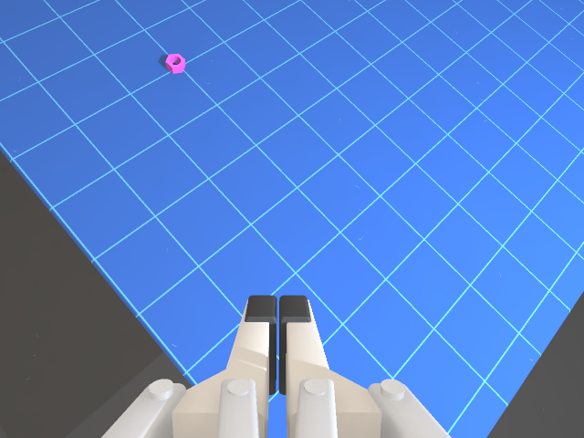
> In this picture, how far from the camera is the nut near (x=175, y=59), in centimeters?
Looks like 38.2 centimeters.
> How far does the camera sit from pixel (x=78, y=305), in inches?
Looks like 35.9 inches.
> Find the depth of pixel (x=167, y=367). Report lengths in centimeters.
The camera is 89.9 centimeters from pixel (x=167, y=367).
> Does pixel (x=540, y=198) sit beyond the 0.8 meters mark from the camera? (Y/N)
N
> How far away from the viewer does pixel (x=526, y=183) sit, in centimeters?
It's about 41.0 centimeters away.
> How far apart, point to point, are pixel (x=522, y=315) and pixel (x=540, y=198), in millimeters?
~129 millimeters
